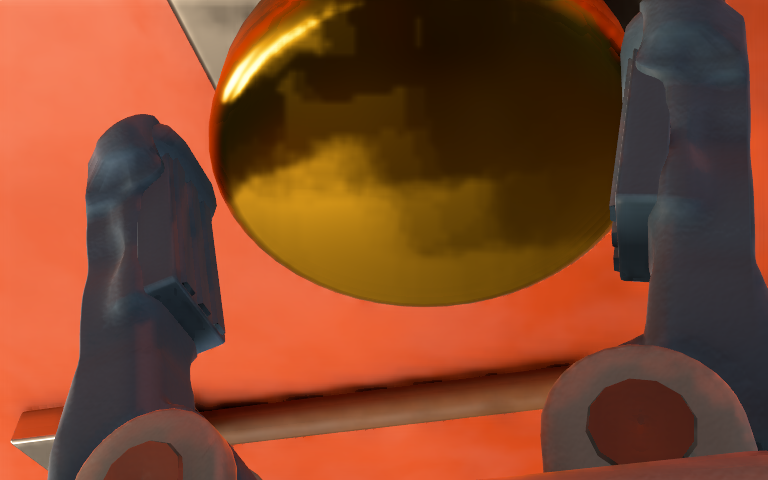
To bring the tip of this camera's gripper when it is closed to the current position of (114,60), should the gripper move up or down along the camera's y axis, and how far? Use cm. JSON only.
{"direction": "up", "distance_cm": 2.5}

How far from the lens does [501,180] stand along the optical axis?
0.129m

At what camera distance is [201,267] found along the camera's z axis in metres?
0.107

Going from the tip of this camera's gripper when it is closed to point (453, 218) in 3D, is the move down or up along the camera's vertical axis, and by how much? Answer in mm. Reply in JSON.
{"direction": "down", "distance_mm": 18}

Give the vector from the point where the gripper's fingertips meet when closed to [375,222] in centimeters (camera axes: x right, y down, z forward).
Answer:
(-0.4, 1.9, 1.7)

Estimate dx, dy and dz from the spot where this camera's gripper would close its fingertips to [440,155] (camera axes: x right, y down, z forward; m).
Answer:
(0.008, 0.007, 0.004)

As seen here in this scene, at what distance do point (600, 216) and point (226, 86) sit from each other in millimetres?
72

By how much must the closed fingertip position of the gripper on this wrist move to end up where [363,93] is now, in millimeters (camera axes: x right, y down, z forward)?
(-6, -2, -5)

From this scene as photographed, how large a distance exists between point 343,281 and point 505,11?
6.8 centimetres

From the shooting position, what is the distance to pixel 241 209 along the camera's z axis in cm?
13.6

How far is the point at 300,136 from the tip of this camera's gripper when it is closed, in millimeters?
17

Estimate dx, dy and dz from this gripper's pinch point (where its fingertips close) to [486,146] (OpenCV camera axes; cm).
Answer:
(1.5, 0.6, 0.3)

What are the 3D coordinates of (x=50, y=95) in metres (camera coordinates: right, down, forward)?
(-0.091, -0.040, 0.196)

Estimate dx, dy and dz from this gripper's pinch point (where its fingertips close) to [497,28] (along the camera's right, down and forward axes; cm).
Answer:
(1.5, -0.9, -1.4)

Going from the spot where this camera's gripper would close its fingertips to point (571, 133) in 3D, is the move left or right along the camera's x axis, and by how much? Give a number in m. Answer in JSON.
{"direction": "right", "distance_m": 0.029}

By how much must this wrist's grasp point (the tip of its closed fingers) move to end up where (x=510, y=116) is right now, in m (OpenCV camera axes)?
(0.019, 0.002, -0.002)

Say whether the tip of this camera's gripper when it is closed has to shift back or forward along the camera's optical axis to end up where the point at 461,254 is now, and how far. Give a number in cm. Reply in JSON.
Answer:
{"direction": "forward", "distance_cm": 2.3}

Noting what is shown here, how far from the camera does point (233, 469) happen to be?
0.249ft

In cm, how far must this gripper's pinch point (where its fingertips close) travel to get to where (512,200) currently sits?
2.9

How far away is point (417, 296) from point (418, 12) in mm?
67
